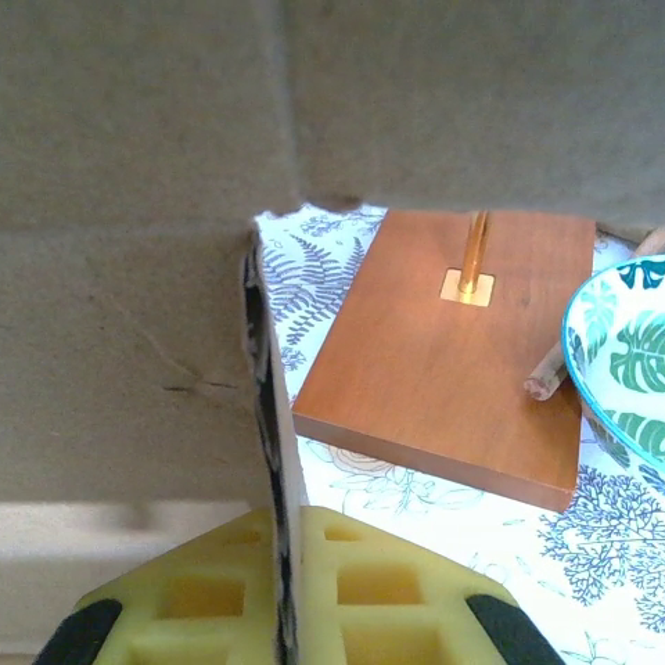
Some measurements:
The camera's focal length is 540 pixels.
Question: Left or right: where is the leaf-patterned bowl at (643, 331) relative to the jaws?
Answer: Right

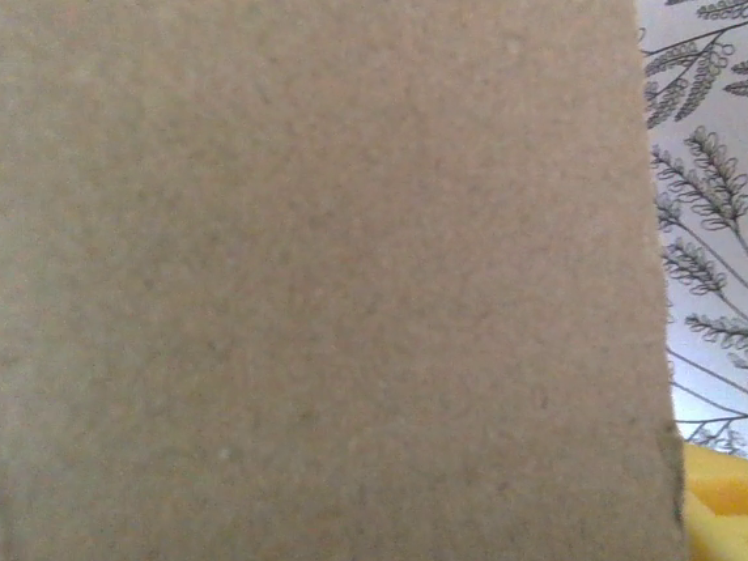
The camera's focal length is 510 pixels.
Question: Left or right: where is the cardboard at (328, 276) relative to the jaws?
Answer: Left

